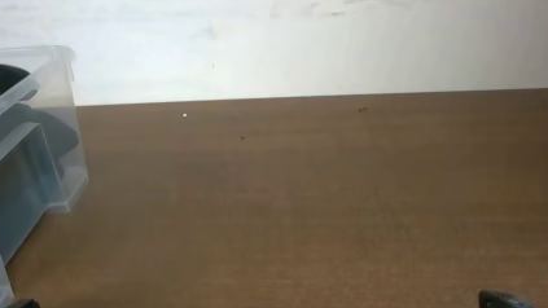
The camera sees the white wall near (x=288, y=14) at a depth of 56 centimetres.
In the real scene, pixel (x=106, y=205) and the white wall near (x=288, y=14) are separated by 34 centimetres, point to point.
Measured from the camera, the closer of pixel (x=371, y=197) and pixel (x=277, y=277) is pixel (x=277, y=277).
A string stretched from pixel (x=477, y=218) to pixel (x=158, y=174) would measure 31 centimetres.
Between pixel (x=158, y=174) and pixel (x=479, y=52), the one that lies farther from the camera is pixel (x=479, y=52).
